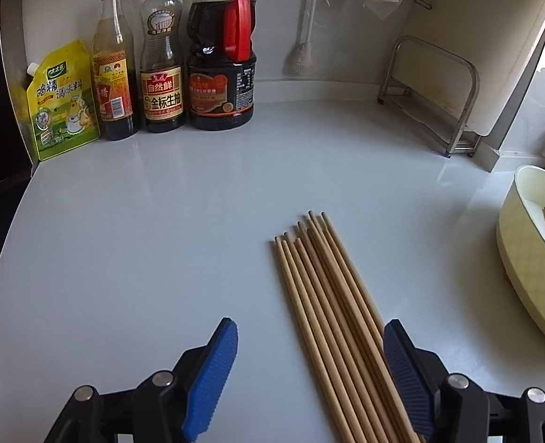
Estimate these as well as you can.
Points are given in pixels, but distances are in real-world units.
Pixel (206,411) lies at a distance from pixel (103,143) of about seventeen inches.
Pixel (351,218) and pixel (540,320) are nine inches apart.
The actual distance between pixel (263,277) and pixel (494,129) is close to eighteen inches.
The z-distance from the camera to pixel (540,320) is seven inches.
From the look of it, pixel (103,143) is fifteen inches from the camera.
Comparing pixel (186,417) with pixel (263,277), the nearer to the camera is pixel (186,417).
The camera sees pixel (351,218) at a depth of eleven inches.
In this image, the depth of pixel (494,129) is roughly fifteen inches.
